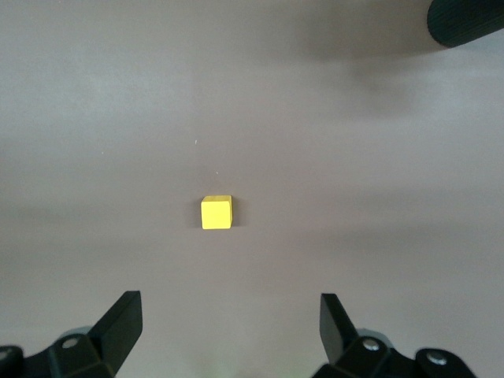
In the gripper's forward direction, the gap from the tips to the yellow block at pixel (x=216, y=213) measures 36.3 cm.
Compared with the jaws, the yellow block at pixel (x=216, y=213) is off to the left.
